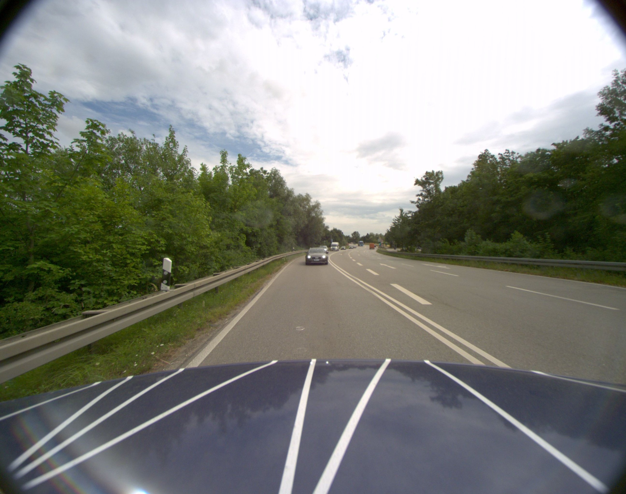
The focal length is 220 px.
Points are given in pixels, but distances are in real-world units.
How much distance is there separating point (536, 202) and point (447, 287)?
17024mm

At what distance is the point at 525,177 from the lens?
18.7 m

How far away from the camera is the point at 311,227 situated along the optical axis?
52.0 meters

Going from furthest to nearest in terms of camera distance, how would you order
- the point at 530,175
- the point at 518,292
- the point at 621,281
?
the point at 530,175
the point at 621,281
the point at 518,292

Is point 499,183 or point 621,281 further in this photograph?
point 499,183

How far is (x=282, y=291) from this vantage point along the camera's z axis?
8.14 metres

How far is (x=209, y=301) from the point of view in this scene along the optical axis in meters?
5.63

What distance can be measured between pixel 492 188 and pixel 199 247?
91.9ft

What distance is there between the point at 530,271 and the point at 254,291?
14252mm

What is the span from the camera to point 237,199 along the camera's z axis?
1479cm

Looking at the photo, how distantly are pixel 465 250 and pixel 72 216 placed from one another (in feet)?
78.6

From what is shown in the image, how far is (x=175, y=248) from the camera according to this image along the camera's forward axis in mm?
6800

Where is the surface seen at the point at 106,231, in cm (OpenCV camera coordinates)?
(-497, -42, 525)

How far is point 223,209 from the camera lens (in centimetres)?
1467

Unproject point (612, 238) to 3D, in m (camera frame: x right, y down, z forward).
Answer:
(13.78, -0.51, 10.15)

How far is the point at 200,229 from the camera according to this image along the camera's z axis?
24.9 feet

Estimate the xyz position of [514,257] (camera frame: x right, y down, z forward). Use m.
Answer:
(11.76, 0.48, 12.92)

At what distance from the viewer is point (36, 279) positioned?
4047 mm

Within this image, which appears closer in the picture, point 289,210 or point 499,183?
point 499,183

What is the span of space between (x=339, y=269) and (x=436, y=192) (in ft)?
64.5

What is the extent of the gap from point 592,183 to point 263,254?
25.4 m

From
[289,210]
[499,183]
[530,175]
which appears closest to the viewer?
[530,175]

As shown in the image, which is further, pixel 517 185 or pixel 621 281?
pixel 517 185
